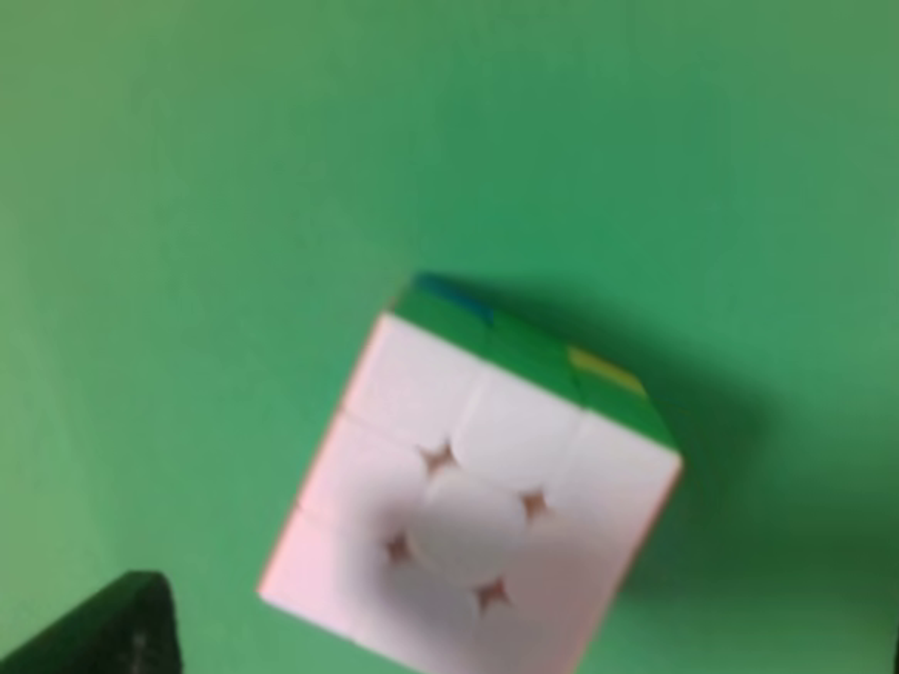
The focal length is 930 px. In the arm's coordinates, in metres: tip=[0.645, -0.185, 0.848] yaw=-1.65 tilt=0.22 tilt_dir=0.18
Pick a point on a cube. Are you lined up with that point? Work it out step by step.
Cube: at (472, 511)
Spot straight below the gripper: (530, 518)
Offset right in the picture ≈ -0.009 m
Offset up in the picture ≈ 0.001 m
Picture right, in the arm's axes = (cos(yaw), sin(yaw)) = (cos(-1.65), sin(-1.65)) = (-0.079, -0.997)
Picture up, in the arm's axes = (-sin(yaw), cos(yaw)) = (0.997, -0.079)
Move = offset right · picture right + offset up · picture up = -0.009 · (-0.079, -0.997) + 0.001 · (0.997, -0.079) = (0.002, 0.009) m
New position = tip + move = (0.645, -0.185) + (0.002, 0.009) = (0.647, -0.176) m
Length of the move = √(0.002² + 0.009²) = 0.009 m
Lined up (within 0.02 m)? 0.009 < 0.02, so yes
